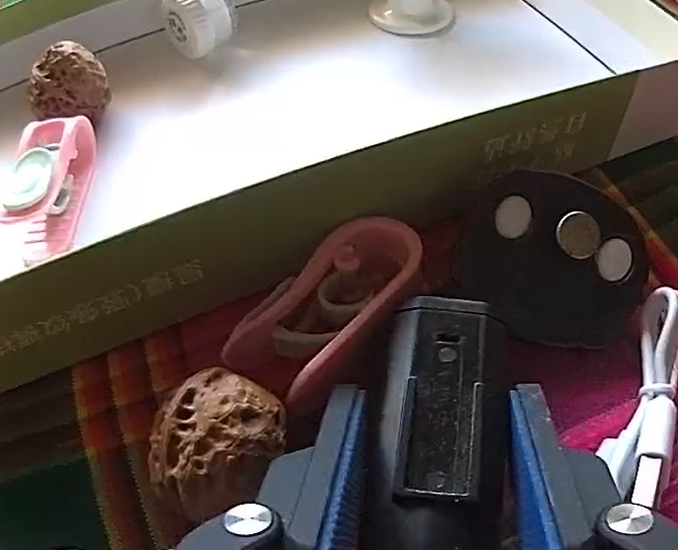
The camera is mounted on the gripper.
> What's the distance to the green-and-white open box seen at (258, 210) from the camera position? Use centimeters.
12.7 cm.
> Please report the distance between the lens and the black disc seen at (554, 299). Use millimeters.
127 mm.
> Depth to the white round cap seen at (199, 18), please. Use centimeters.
19.6 cm.
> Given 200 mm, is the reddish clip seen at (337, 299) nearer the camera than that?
Yes.
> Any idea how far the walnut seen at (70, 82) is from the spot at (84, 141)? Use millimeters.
22 mm.
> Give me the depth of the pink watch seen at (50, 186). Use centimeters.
15.1 cm.
